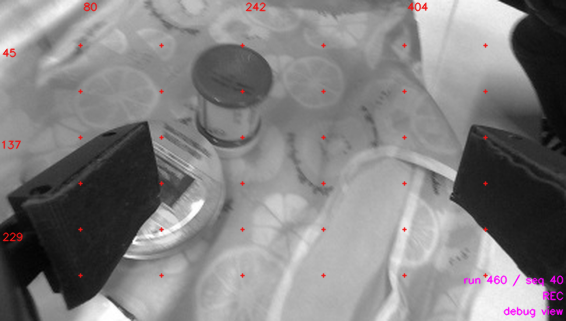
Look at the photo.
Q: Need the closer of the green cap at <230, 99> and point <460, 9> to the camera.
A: green cap at <230, 99>
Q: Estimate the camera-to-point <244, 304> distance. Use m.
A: 0.151
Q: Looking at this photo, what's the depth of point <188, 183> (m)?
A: 0.151
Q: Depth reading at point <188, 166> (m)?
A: 0.155
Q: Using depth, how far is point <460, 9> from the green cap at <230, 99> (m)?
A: 0.325
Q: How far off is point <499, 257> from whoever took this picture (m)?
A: 0.200
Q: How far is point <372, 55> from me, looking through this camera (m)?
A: 0.225
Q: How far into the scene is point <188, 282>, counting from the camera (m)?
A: 0.152
